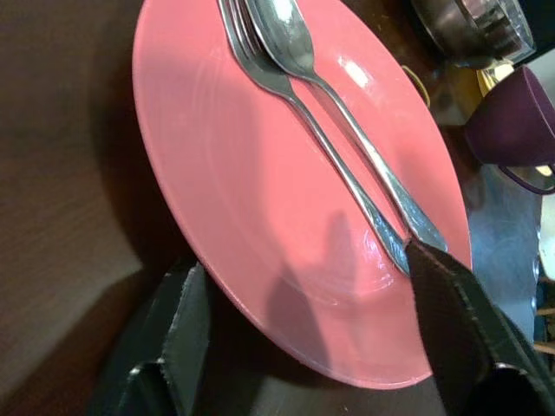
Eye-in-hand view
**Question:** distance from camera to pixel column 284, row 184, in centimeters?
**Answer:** Approximately 14 cm.

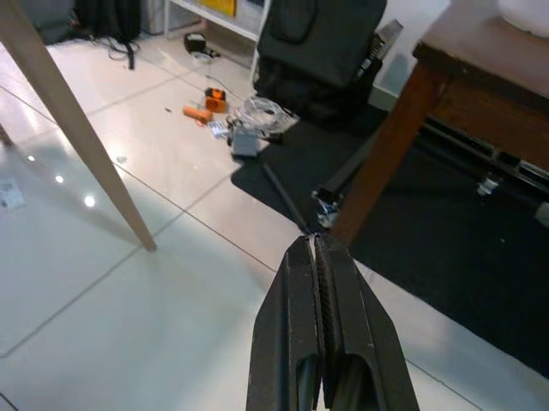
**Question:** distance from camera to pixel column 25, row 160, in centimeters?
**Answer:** Approximately 101 cm.

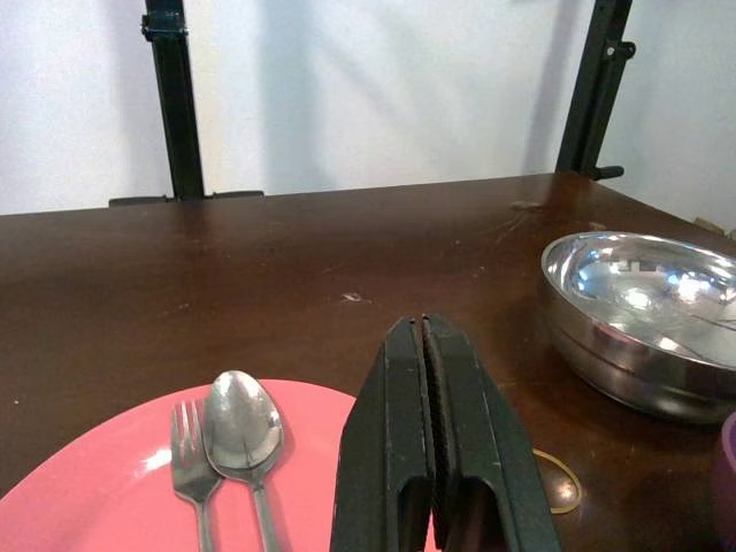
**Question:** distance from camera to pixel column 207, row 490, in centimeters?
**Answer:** Approximately 22 cm.

